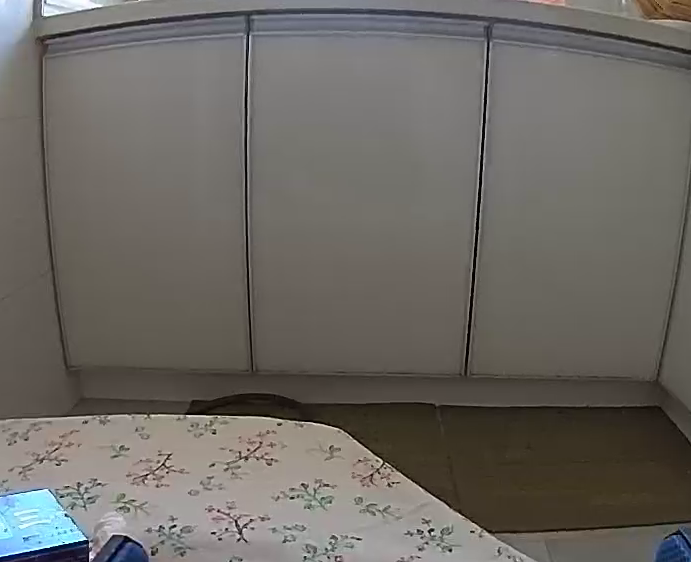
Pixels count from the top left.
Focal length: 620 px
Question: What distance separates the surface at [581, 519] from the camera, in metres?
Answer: 0.839 m

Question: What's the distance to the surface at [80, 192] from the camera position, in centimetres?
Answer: 90.8 cm

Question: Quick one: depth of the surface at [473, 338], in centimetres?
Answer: 91.9 cm

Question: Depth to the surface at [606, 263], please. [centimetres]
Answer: 83.2 cm

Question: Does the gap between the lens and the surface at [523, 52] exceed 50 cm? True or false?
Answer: true

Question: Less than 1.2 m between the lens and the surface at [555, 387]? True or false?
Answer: true

